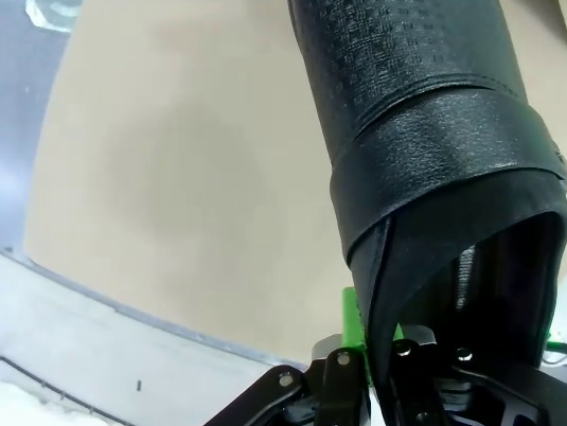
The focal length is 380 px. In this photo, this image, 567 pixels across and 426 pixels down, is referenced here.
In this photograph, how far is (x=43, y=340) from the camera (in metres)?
1.566

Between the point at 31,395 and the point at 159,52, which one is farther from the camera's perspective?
the point at 31,395

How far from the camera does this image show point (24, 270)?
1.396 meters

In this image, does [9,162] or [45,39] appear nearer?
[45,39]

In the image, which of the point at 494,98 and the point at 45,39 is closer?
the point at 494,98

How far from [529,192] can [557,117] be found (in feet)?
1.108

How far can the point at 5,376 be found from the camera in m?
1.625

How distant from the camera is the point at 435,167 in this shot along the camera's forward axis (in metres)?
0.083

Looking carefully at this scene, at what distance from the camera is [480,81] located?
3.53 inches

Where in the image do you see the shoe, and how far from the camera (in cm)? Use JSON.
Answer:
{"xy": [432, 112], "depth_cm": 8.6}

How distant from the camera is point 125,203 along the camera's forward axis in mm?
324

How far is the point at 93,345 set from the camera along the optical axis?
1584 millimetres

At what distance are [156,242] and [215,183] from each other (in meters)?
0.081

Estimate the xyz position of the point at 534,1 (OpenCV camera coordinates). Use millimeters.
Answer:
(231, -199, 264)

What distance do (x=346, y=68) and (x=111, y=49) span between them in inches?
9.66

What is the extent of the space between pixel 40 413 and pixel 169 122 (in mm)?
2147

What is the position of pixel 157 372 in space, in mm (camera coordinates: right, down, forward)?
(-610, 756, 1664)

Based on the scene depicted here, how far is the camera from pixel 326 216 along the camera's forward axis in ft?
1.126
